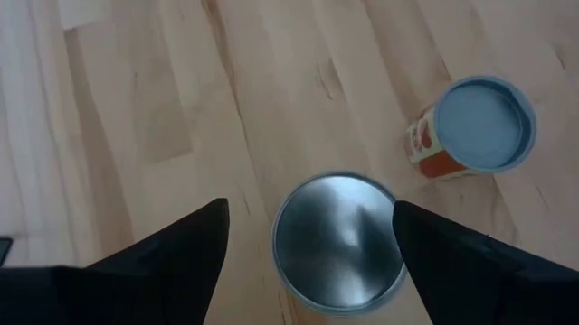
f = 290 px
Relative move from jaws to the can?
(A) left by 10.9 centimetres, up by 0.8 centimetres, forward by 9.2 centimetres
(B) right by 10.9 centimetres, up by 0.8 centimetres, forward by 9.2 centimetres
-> B
